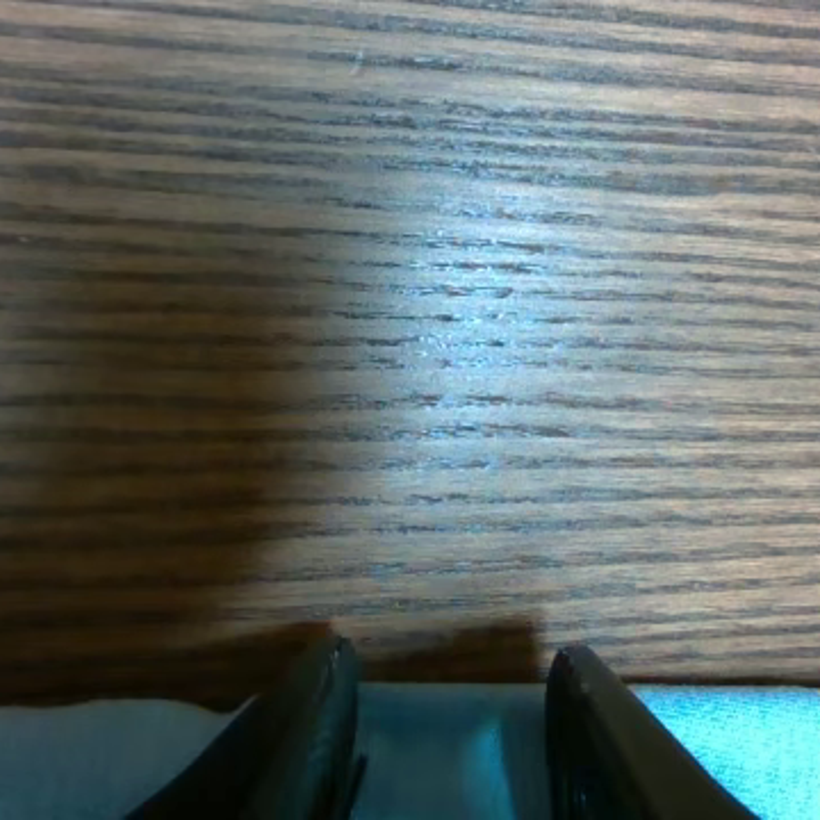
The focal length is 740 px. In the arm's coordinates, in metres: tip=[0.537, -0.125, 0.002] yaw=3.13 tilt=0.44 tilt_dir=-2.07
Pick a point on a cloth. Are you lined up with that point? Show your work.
Cloth: pixel (814, 752)
Spot straight below the gripper: (438, 653)
Gap right in the picture ≈ 0.053 m
Gap up in the picture ≈ -0.015 m
Picture right, in the arm's axes = (cos(yaw), sin(yaw)) = (cos(3.13), sin(3.13)) = (-1.000, 0.012)
Picture up, in the arm's axes = (-sin(yaw), cos(yaw)) = (-0.012, -1.000)
Move = gap right * picture right + gap up * picture up = 0.053 * (-1.000, 0.012) + (-0.015) * (-0.012, -1.000) = (-0.053, 0.016) m
Target = tip + move = (0.537, -0.125) + (-0.053, 0.016) = (0.484, -0.109) m
Distance to move = sqrt((-0.053)^2 + 0.016^2) = 0.055 m
Lined up (within 0.02 m)? 0.055 >= 0.02, so no
